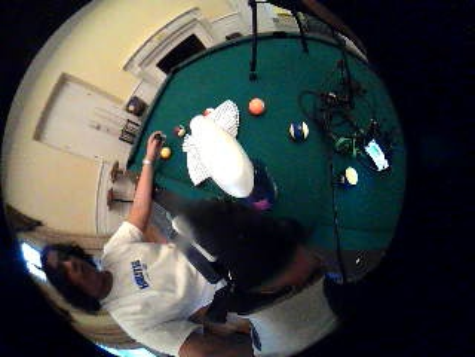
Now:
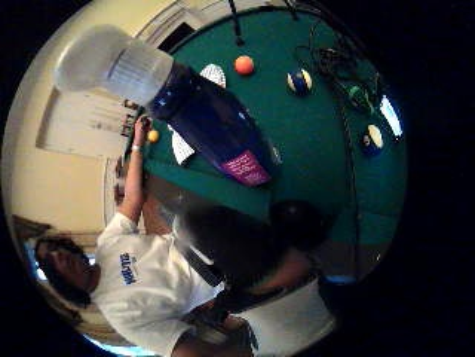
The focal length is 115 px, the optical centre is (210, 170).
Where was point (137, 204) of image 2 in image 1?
[146, 215]
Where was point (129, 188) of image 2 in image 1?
[139, 198]
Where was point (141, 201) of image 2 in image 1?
[149, 212]
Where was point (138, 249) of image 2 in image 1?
[148, 256]
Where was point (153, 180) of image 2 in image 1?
[165, 194]
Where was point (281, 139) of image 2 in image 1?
[280, 175]
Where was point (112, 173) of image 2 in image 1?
[107, 176]
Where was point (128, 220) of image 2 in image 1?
[137, 230]
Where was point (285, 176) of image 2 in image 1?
[281, 202]
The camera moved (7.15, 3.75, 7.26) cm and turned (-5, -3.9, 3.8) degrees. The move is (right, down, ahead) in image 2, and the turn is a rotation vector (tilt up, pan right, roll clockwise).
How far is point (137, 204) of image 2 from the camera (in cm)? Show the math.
Match in image 1: (146, 215)
Lens distortion: too large to triangulate
Depth ≈ 50.2 cm
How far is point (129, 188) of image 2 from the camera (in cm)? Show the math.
Match in image 1: (139, 198)
Lens distortion: too large to triangulate
Depth ≈ 48.5 cm
